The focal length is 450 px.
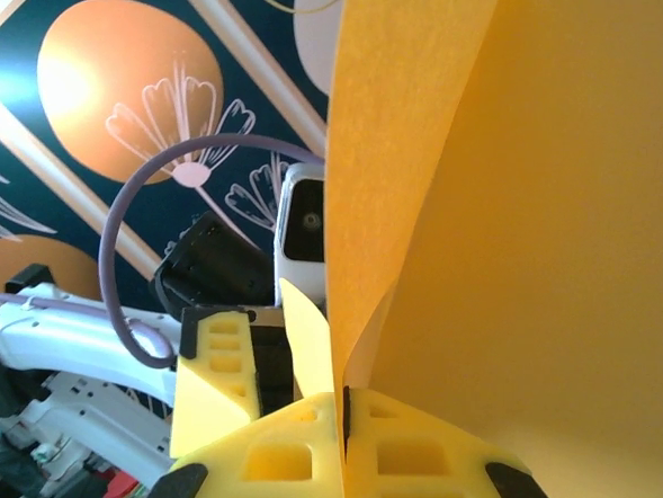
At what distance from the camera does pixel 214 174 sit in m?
0.688

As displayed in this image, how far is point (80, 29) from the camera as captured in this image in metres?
0.604

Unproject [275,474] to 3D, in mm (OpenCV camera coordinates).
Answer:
(-9, 37, 72)

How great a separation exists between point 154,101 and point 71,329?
0.410 meters

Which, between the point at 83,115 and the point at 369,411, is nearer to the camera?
the point at 369,411

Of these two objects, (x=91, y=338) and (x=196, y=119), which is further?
(x=196, y=119)

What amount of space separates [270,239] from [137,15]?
1.212 feet

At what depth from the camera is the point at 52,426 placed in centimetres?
41.1

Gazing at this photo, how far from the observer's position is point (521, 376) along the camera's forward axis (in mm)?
160

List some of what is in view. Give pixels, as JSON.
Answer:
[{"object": "paper", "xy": [539, 258]}]

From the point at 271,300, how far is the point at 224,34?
495 mm

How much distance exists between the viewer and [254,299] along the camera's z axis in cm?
27.8

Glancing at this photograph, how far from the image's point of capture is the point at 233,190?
702 millimetres

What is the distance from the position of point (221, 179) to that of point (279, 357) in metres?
0.528

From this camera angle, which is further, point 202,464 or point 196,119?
point 196,119

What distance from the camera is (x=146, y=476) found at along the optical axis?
1.433 ft

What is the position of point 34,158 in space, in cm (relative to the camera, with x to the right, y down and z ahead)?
(-43.9, -13.4, 65.5)

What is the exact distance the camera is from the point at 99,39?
0.611m
